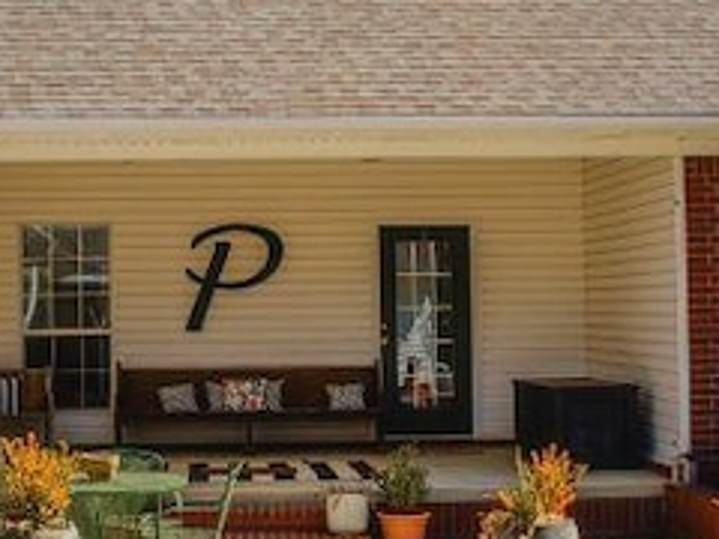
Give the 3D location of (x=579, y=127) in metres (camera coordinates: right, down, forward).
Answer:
(1.56, -1.02, 10.76)

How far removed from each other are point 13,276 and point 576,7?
18.2 ft

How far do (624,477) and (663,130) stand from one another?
2627 mm

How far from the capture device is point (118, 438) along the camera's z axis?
1354 cm

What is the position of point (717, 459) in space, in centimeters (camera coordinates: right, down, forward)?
(261, 139, 1119)

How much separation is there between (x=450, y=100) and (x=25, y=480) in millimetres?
5508

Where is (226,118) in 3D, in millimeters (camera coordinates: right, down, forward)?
(-956, -1084, 10648)

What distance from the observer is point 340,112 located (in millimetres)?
10783

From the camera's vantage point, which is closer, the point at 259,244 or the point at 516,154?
the point at 516,154

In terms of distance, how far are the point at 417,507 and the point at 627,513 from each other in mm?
1644

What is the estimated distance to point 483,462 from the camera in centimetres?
1253

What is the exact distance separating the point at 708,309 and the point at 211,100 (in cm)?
396

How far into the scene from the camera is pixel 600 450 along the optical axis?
1198cm

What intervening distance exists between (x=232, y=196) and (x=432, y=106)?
3.33 m

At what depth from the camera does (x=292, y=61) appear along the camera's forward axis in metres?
11.5

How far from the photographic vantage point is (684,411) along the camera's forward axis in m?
11.2

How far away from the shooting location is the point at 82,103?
1081cm

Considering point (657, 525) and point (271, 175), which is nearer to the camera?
point (657, 525)

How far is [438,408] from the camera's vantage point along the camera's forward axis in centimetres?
1392

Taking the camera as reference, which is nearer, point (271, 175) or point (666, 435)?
point (666, 435)

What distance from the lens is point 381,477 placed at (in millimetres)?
10966
